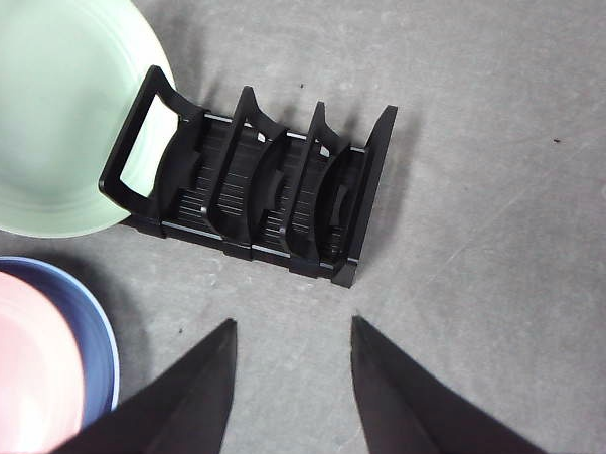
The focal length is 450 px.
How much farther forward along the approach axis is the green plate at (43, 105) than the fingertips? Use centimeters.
24.3 cm more.
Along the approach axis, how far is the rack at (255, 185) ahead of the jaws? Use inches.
9.5 in in the pointing direction.
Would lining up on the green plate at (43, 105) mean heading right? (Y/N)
N
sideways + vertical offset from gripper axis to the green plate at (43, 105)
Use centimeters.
You'd move 18.4 cm left and 3.2 cm up.
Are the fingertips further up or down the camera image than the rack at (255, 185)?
In the camera image, the fingertips appear further down.
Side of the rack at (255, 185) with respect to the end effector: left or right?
Looks like left.
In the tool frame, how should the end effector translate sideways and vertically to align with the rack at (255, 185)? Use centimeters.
Shift 2.9 cm left and 2.9 cm down.
